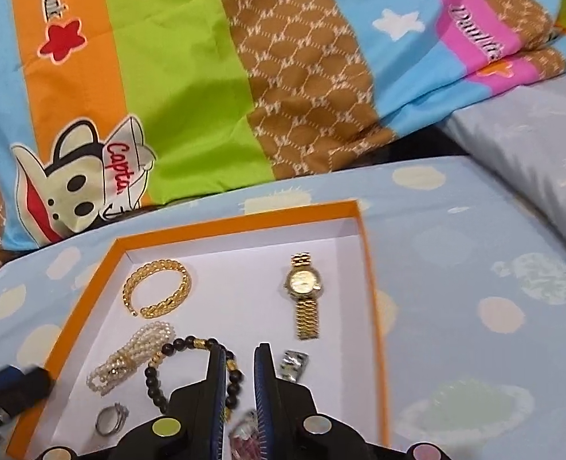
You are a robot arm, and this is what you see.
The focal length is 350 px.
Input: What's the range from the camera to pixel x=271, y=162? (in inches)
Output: I'd estimate 15.1 inches.
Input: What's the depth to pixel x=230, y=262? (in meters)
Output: 0.273 meters, roughly.
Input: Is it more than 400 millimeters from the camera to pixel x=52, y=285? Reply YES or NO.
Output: NO
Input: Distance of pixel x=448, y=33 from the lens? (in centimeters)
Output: 38.4 centimeters, roughly.
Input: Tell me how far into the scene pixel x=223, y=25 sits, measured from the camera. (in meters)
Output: Close to 0.375 meters.
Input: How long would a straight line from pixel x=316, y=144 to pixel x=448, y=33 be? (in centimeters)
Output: Around 25.1 centimeters, point to point.
